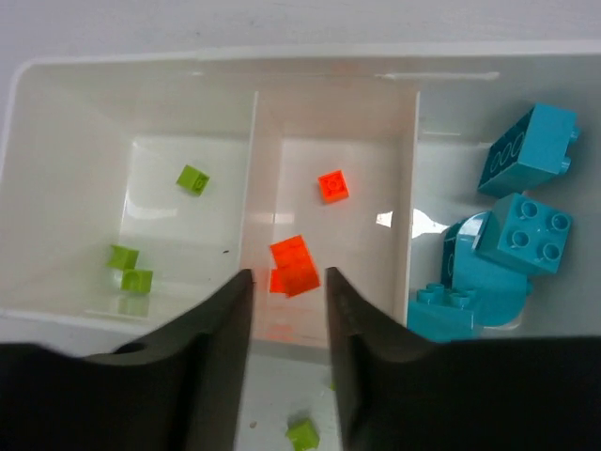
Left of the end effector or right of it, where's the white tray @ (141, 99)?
Left for the white tray @ (141, 99).
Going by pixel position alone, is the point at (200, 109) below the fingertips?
No.
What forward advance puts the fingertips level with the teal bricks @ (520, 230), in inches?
Around 1.2 inches forward.
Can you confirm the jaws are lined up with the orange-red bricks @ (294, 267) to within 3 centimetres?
yes
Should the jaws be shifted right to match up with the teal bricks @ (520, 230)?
yes
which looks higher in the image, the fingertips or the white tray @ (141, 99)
The white tray @ (141, 99) is higher in the image.
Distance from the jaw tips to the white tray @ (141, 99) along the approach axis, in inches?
Looks like 5.1 inches.
